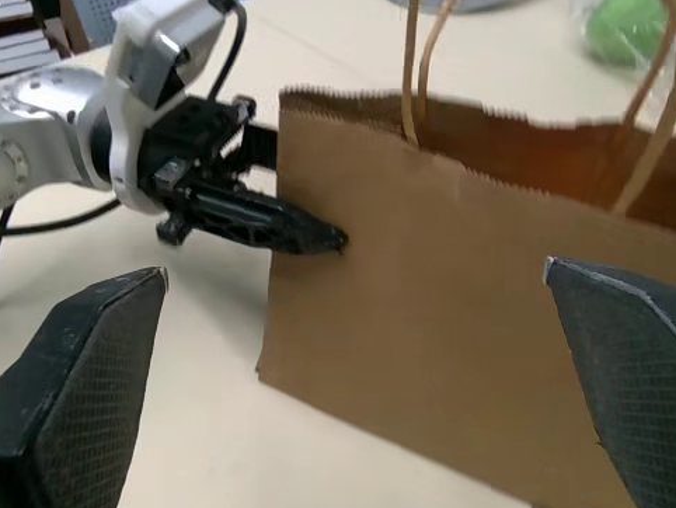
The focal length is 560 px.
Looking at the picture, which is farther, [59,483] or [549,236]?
[549,236]

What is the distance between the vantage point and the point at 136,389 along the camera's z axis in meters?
0.09

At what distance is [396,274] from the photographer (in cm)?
23.6

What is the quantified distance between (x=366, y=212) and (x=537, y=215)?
67 mm

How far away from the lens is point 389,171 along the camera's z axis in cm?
21.6

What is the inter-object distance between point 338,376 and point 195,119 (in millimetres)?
143

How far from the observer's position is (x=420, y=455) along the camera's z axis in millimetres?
274

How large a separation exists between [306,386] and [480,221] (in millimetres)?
134

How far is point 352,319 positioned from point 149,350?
170 mm

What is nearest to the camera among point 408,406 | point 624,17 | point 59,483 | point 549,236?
point 59,483

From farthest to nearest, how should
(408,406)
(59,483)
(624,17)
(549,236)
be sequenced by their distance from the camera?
1. (624,17)
2. (408,406)
3. (549,236)
4. (59,483)

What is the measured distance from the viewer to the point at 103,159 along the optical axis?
0.847 feet

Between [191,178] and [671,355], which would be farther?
[191,178]

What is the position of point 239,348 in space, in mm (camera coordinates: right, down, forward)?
(-57, 54, 316)

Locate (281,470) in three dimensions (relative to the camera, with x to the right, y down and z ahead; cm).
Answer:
(-2.8, 10.4, 27.0)

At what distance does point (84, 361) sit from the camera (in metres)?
0.07

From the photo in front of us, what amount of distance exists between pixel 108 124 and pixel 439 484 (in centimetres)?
22.9

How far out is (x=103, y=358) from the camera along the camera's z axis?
0.237ft

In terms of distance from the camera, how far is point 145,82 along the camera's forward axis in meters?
0.22

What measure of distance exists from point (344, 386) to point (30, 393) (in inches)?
9.00

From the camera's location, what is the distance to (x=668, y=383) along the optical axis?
0.239 ft

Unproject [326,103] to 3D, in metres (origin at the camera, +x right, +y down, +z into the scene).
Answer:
(-0.005, -0.064, 0.232)

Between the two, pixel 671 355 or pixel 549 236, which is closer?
pixel 671 355
